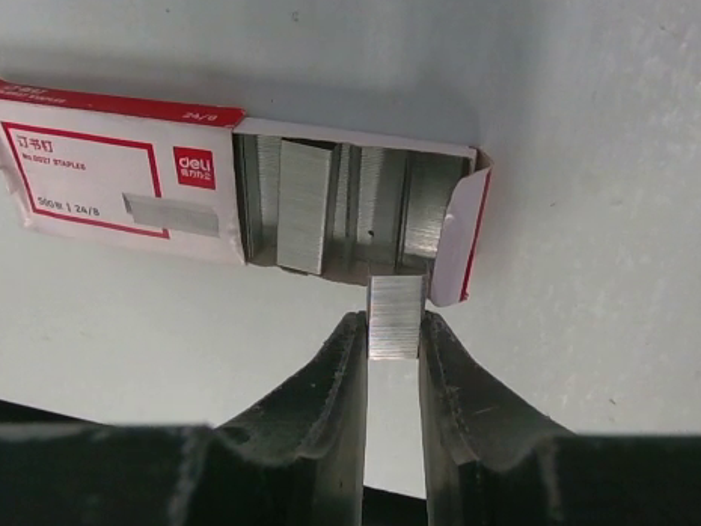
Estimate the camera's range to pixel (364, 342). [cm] roughly 12.1 centimeters
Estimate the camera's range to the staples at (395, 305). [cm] roughly 13.2 centimeters
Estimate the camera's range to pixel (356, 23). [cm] roughly 12.5 centimeters
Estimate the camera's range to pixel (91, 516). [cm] roughly 3.2 centimeters
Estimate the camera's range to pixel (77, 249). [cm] roughly 18.7 centimeters
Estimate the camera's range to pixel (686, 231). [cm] roughly 12.9 centimeters
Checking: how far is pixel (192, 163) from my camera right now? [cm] roughly 14.4 centimeters
